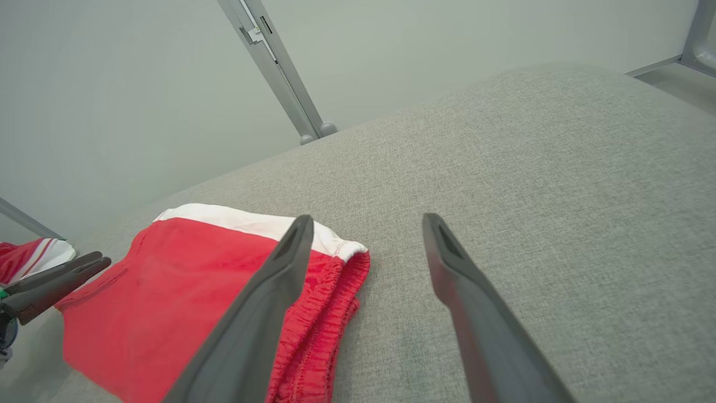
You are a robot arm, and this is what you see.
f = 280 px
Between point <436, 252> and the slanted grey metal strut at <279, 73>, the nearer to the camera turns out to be point <436, 252>.
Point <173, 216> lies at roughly 30 cm from the camera.
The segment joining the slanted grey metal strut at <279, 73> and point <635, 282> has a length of 64 cm.
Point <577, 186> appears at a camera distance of 18 cm.
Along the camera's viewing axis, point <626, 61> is 63 cm out.
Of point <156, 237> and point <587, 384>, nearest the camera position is point <587, 384>.
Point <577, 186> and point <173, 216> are 37 cm apart.
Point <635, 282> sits 13 cm from the camera.
